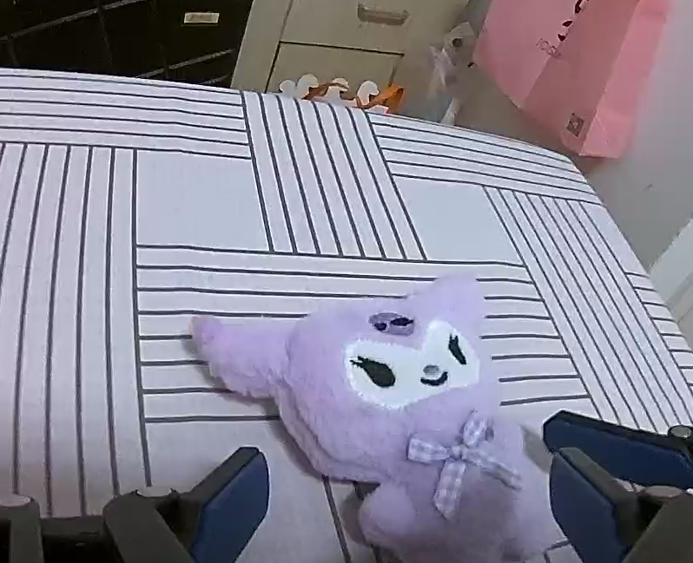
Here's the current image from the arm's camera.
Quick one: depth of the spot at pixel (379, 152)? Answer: 0.326 metres
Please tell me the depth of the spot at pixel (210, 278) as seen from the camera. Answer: 0.233 metres
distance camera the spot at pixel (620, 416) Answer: 0.251 metres
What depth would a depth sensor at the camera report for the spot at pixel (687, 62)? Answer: 0.697 metres
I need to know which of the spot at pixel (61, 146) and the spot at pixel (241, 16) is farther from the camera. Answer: the spot at pixel (241, 16)
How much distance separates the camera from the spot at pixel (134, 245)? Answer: 0.232 metres
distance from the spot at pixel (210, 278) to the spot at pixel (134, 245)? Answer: 0.032 metres
